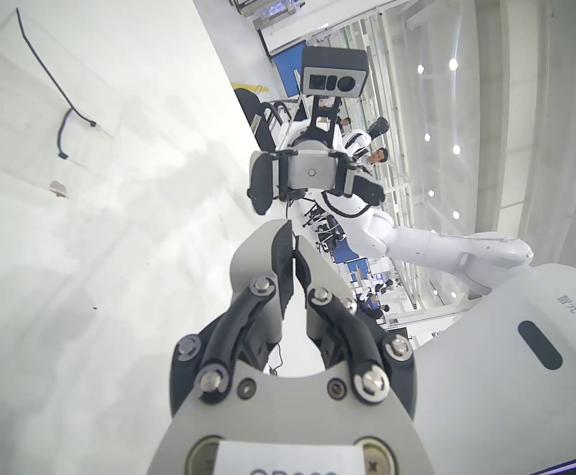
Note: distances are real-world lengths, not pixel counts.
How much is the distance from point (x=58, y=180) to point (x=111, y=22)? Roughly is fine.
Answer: 241mm
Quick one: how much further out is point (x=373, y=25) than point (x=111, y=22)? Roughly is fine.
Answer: 3966mm
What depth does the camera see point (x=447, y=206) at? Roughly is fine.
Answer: 5279mm
